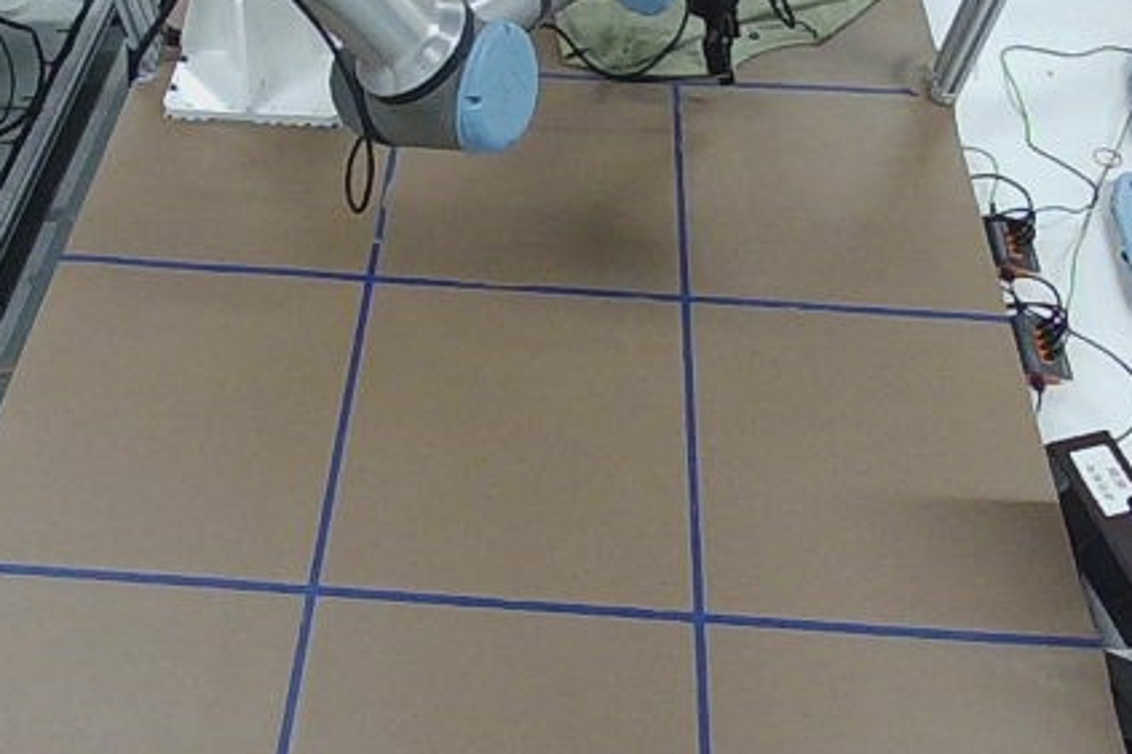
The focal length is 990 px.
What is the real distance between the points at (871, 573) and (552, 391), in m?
0.39
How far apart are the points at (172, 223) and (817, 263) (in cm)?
84.2
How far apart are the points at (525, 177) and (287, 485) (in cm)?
53.0
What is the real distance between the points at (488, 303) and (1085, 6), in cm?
126.7
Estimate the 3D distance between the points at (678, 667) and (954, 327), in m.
0.56
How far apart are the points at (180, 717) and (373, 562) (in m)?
0.23
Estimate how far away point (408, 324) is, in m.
1.21
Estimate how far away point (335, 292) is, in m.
1.24
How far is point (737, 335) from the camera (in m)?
1.21
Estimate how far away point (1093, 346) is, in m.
1.32
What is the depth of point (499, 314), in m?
1.22
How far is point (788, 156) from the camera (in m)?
1.40
